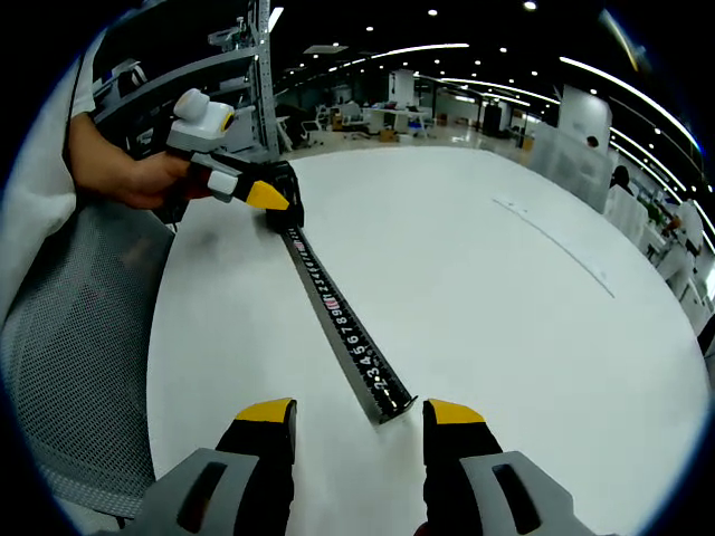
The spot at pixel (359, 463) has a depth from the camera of 0.116m.
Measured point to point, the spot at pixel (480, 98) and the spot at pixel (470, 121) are 0.723m apart.
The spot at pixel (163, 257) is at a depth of 0.284m.
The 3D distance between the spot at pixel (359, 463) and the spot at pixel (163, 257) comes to 0.391m.
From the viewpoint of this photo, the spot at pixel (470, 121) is 4.295m away.
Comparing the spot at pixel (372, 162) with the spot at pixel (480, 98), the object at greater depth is the spot at pixel (480, 98).
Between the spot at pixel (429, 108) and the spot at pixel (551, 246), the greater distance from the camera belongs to the spot at pixel (429, 108).
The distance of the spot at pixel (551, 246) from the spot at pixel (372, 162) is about 0.421m.
